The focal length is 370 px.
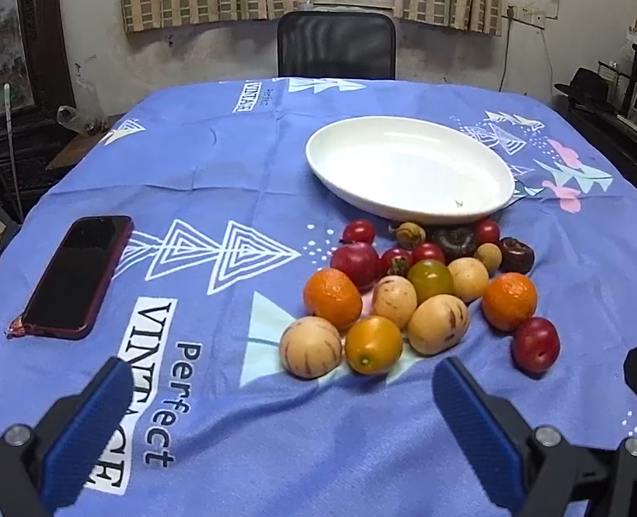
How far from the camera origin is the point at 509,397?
0.697ft

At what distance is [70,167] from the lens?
3.496 ft

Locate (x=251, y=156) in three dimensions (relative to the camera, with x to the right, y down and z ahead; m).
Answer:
(-0.086, -0.135, 0.461)

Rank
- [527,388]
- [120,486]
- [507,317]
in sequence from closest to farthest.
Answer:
[120,486], [527,388], [507,317]

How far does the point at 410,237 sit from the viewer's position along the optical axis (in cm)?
32.5

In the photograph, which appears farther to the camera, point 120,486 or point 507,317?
point 507,317

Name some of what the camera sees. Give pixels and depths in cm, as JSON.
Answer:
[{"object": "empty white plate", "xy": [410, 168], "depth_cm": 44.6}, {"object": "pale striped melon", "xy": [312, 348], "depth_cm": 22.2}, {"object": "blue tablecloth", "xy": [282, 471], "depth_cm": 18.6}, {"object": "red plum", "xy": [536, 345], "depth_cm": 22.3}, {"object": "black chair", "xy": [337, 45], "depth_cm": 114.7}, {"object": "yellow-orange tomato", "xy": [372, 345], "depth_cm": 22.0}]

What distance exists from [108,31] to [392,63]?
121.0cm

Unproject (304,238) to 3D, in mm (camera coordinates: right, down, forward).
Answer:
(-13, -19, 347)

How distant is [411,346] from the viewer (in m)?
0.251

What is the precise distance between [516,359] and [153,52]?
165.1cm

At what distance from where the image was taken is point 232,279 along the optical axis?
298mm

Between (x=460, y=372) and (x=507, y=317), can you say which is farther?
(x=507, y=317)

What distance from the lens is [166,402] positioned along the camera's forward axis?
8.33 inches

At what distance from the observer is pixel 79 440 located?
2.54 inches

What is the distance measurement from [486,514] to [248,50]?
5.199ft

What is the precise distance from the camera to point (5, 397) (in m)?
0.190

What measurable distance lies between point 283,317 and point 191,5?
1.418 metres
